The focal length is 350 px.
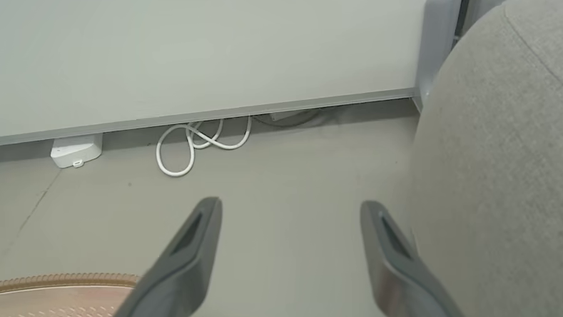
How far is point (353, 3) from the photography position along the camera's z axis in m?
0.536

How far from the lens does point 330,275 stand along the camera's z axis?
472 mm

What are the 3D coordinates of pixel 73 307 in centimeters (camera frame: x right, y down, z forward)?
(-22.8, 16.2, 36.9)

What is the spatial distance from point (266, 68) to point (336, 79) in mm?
123

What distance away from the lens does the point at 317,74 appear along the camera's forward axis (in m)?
0.617

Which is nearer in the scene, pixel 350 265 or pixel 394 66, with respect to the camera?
pixel 350 265

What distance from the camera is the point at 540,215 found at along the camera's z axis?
15.6cm

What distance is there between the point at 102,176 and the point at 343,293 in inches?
20.53

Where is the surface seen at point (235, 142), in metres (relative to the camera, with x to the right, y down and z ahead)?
(-0.092, -0.032, 0.709)

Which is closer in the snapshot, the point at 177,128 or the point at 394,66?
the point at 394,66

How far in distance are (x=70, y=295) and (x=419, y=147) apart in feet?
1.284

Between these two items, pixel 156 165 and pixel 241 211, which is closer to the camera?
pixel 241 211

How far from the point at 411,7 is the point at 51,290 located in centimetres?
59.8

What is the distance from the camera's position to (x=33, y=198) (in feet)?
2.223

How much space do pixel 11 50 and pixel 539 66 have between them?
0.721 meters

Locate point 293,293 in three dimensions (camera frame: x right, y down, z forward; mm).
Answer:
(16, 185, 460)

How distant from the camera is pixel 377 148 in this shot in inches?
25.37

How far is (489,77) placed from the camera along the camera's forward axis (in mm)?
225

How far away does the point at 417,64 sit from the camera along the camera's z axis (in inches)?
23.67

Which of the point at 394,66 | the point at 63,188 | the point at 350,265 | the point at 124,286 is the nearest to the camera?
the point at 124,286

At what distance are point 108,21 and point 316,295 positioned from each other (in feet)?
1.688

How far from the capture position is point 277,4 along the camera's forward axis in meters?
0.539

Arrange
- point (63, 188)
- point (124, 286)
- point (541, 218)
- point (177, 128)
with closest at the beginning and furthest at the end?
point (541, 218)
point (124, 286)
point (63, 188)
point (177, 128)
